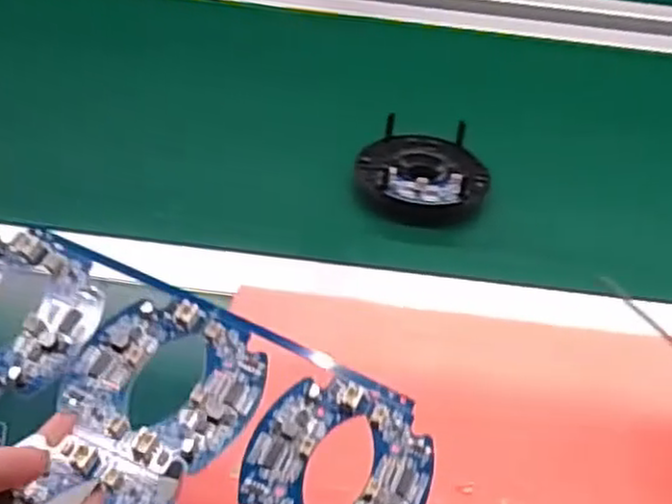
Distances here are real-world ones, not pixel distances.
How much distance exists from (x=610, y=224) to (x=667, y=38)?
0.259 metres

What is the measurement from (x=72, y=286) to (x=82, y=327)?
1.9cm

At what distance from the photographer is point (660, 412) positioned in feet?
1.194

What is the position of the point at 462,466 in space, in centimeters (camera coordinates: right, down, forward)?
(6.9, 11.6, 37.1)

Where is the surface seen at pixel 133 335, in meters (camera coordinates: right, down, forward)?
(-0.076, 0.032, 0.272)

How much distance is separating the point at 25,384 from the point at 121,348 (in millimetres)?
38

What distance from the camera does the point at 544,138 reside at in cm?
104.1

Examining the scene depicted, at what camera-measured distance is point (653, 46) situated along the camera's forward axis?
905 mm

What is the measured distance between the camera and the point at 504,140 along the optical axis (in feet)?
3.477

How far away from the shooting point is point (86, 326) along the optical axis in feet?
0.924

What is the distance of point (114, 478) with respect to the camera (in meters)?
0.235

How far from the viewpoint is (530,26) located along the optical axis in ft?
3.282

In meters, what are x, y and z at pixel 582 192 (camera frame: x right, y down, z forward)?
(0.358, -0.082, 1.036)

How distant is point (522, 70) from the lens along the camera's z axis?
1.051 meters

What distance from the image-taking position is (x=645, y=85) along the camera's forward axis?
3.231 feet
